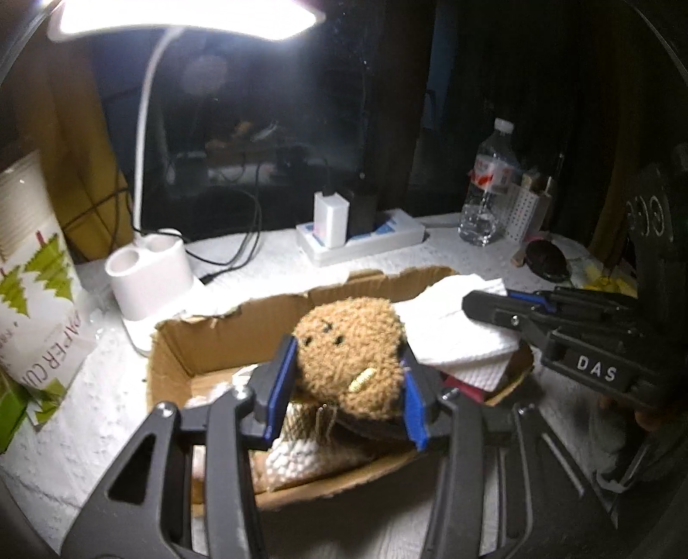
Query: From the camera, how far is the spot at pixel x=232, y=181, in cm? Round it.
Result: 34 centimeters
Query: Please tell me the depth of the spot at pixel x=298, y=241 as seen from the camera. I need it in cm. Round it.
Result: 36 centimeters
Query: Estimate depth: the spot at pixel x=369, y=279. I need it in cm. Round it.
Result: 21 centimeters
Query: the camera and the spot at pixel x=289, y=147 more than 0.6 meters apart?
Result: No
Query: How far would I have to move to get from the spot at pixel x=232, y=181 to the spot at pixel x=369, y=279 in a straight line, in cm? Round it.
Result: 26 centimeters
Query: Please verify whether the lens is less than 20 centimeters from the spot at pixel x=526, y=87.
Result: No
